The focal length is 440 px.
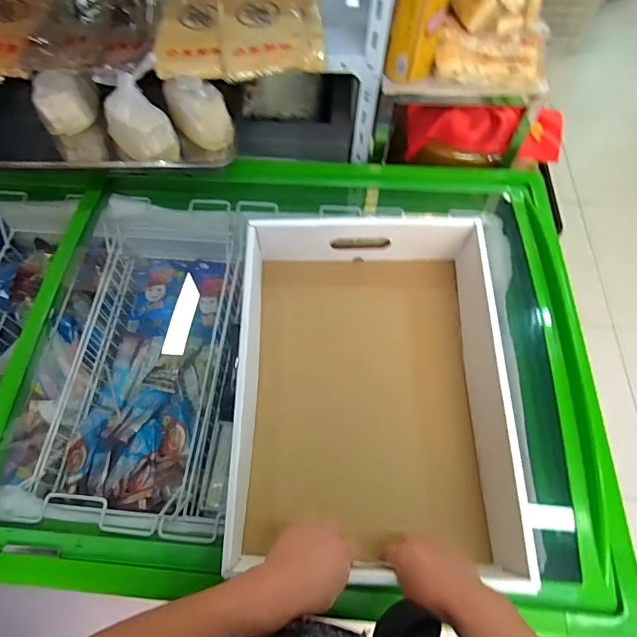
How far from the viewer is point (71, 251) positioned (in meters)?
0.804

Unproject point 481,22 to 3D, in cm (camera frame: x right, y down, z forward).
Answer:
(27.7, -50.4, 78.5)

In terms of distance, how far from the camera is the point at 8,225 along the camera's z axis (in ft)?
3.322

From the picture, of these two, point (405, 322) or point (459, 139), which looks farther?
point (459, 139)

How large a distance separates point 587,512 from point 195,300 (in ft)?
8.393

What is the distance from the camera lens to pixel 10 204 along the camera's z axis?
991mm

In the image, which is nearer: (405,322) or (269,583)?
(269,583)

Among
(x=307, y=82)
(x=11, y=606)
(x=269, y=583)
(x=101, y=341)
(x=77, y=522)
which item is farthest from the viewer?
(x=11, y=606)

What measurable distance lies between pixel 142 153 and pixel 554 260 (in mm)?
781

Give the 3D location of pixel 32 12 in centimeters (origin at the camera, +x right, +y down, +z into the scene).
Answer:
(-57.4, -61.2, 86.5)

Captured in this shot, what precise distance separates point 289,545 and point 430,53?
0.822 m

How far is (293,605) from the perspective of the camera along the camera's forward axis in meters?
0.419

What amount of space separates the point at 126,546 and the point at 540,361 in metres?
0.686

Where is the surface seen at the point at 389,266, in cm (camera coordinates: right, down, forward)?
(11.9, -8.8, 76.5)

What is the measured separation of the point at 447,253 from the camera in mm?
713

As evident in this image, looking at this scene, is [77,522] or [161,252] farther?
[161,252]

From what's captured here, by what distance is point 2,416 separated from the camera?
0.649 m

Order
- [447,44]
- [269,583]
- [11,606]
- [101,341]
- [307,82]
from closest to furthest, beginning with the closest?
[269,583] → [447,44] → [101,341] → [307,82] → [11,606]

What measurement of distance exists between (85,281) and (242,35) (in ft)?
2.102

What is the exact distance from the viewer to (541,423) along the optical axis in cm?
72.7

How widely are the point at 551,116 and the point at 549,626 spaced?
95.9 cm

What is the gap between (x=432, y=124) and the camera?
3.268 ft

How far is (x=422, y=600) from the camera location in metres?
0.455
